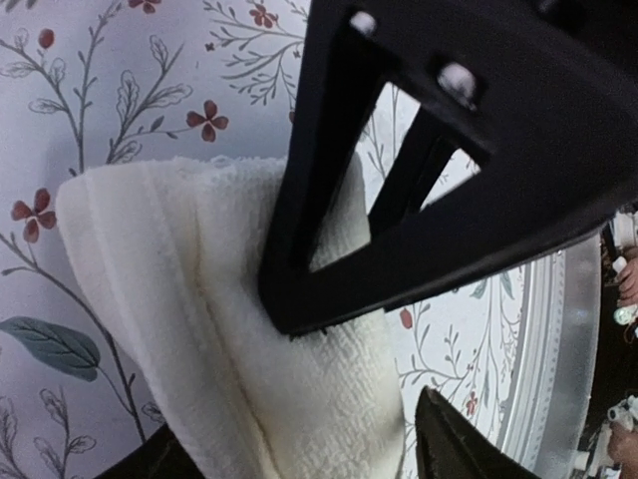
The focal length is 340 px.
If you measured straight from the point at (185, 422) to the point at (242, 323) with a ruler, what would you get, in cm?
Looks like 2.6 cm.
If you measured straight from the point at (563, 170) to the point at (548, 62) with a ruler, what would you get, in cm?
Looks like 1.2 cm.
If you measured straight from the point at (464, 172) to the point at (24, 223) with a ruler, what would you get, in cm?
Looks like 22.0 cm.
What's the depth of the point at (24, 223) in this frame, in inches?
Somewhere near 2.7 in.
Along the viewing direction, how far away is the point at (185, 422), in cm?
It's 6.0 cm away.
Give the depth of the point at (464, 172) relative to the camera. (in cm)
It's roughly 20.0 cm from the lens.
